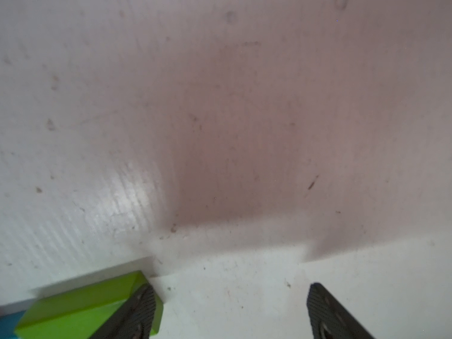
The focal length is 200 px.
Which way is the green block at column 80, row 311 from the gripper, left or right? left
